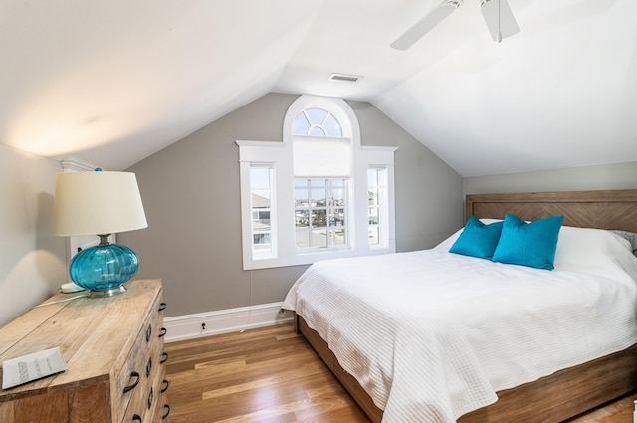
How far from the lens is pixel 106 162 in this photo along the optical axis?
89.8 inches

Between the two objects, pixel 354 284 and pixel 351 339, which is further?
pixel 354 284

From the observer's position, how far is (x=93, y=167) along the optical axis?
2.15 metres

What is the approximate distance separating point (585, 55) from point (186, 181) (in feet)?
10.8

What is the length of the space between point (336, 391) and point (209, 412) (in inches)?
33.4

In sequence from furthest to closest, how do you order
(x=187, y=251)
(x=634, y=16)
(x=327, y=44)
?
(x=187, y=251)
(x=327, y=44)
(x=634, y=16)

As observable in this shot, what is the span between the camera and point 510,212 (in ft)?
11.5

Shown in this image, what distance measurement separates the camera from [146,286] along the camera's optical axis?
5.30ft

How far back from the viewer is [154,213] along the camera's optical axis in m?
2.91

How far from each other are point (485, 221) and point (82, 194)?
3.72 metres

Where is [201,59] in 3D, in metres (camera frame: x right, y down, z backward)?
(-0.61, -0.79, -1.58)

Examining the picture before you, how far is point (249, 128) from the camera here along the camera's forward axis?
10.5ft

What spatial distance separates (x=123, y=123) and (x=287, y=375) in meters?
2.06

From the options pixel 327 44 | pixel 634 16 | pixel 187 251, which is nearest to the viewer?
pixel 634 16

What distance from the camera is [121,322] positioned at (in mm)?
1117

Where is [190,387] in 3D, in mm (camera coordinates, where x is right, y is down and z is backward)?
(-930, 1280, -2207)

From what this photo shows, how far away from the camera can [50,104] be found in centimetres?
113

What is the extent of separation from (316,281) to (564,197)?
8.45 feet

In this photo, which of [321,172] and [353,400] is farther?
[321,172]

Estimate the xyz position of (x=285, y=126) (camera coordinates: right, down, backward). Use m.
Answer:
(-0.36, -0.92, -3.31)

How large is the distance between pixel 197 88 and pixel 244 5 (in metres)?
0.76

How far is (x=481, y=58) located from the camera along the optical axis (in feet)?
7.81
